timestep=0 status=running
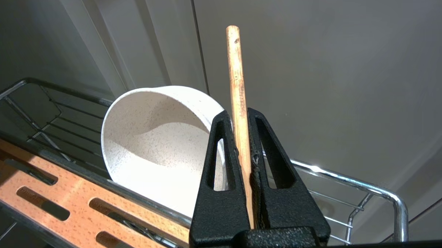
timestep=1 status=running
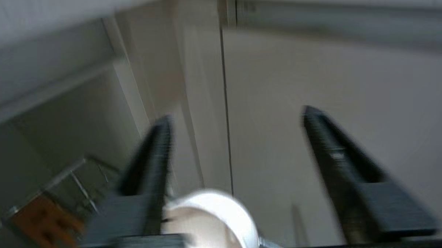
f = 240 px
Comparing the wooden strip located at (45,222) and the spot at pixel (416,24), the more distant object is the wooden strip located at (45,222).
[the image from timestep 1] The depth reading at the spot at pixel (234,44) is 26.0 centimeters.
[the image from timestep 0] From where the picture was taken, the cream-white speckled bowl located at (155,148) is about 24.8 centimeters away.
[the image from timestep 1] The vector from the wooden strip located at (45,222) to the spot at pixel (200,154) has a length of 23.7 centimeters.
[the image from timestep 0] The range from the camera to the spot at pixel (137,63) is 31.9 centimeters.
